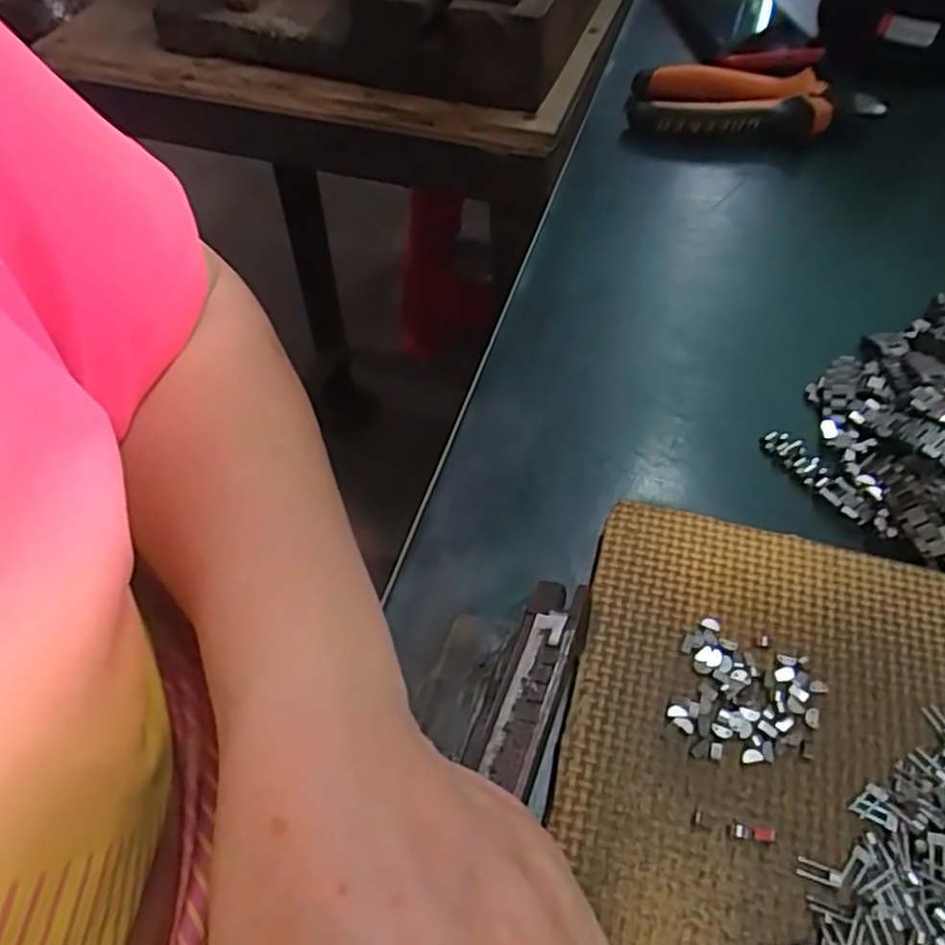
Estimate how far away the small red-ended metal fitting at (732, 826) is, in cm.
21.9
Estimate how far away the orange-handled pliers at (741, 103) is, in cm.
45.6
